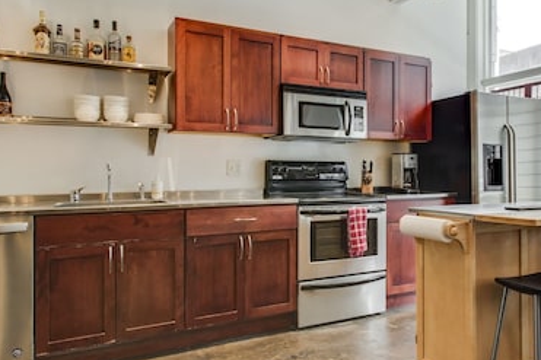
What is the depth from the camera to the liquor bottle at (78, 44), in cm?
300.8
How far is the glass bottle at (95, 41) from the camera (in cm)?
308.6
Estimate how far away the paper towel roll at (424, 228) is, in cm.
213.3
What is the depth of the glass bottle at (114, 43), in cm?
315.4
